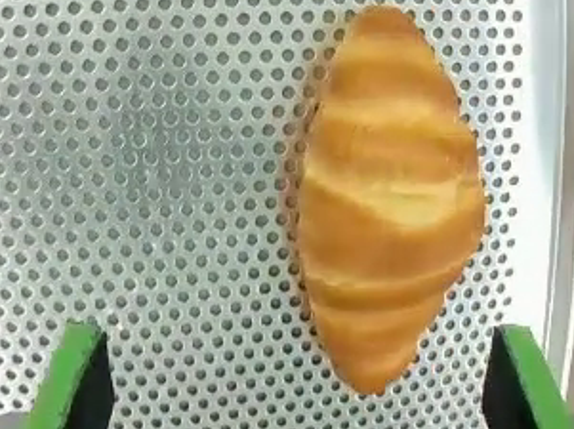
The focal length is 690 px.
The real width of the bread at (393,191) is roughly 66 mm.
